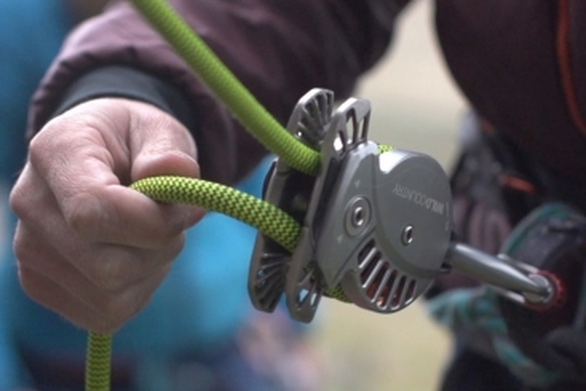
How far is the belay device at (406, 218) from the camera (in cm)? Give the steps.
Opposite edges: (248, 285), (557, 285)
Actual span: about 12.0 cm
Span in the image = 557 - 248 = 309 px
Focal length: about 2490 px
Depth = focal length * actual span / span in the image = 2490 * 12.0 / 309 = 96.7 cm
